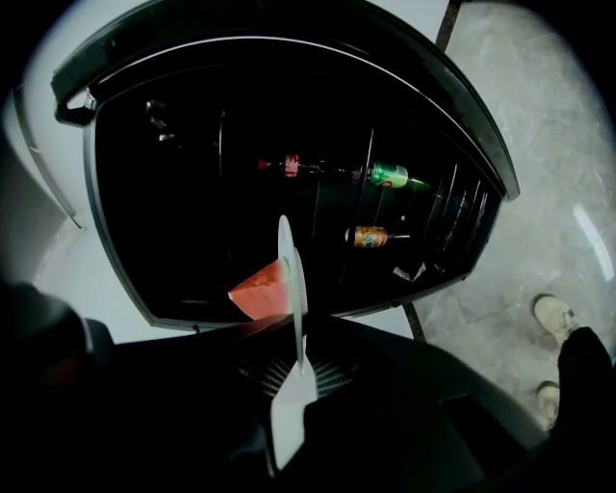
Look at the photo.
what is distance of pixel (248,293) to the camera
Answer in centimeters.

13.0

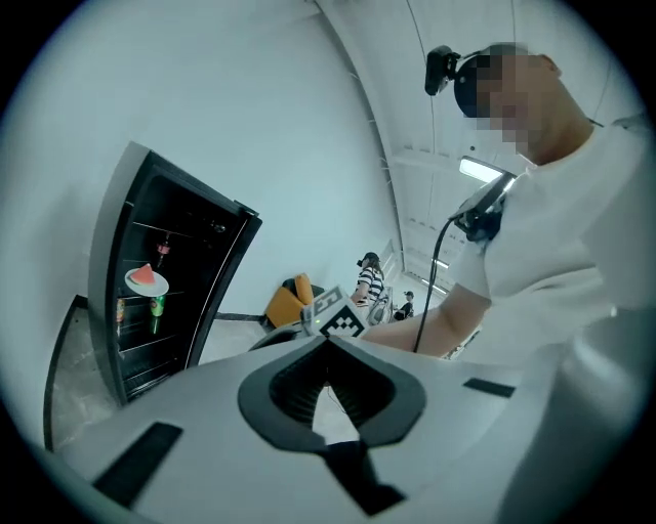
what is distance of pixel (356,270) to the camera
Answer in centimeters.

288.1

